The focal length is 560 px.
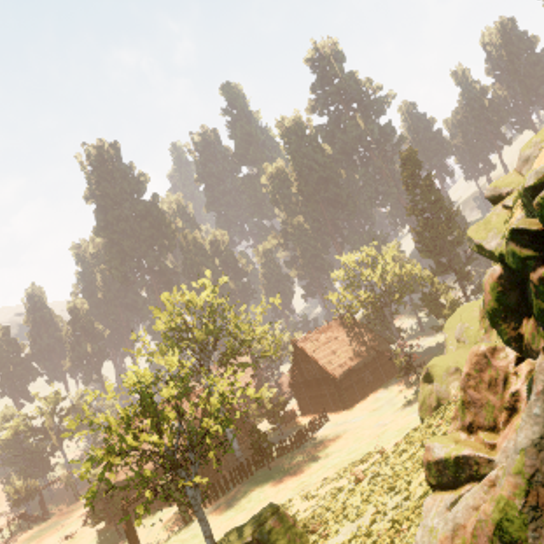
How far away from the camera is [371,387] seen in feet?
197

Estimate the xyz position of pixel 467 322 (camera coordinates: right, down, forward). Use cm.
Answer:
(1149, 276, 3203)

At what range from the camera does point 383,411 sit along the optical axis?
166ft

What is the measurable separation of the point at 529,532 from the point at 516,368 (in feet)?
19.4

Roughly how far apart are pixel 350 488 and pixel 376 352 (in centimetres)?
3583

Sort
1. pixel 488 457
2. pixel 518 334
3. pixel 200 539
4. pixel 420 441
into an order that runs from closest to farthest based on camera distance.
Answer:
pixel 518 334
pixel 488 457
pixel 420 441
pixel 200 539

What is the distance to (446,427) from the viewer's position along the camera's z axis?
2246 centimetres

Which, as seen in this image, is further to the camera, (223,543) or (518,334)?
(223,543)

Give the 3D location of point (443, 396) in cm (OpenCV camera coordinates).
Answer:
(929, 637, 3018)

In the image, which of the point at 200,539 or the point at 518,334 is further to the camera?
the point at 200,539

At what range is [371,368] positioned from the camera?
6067 centimetres

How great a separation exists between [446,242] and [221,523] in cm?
4588

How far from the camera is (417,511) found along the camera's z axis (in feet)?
58.7

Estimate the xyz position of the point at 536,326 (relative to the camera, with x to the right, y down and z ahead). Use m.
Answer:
(4.10, 0.80, 8.40)

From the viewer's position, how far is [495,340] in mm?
16957

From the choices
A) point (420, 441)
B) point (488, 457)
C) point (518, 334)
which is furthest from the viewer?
point (420, 441)

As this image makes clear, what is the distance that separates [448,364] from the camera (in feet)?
101

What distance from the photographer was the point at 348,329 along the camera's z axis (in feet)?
209

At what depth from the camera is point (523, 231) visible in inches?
297

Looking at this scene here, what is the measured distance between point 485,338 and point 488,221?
5201mm

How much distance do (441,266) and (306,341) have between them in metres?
19.9

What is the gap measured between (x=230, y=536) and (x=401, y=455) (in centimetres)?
753

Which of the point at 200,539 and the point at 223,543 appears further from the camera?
the point at 200,539
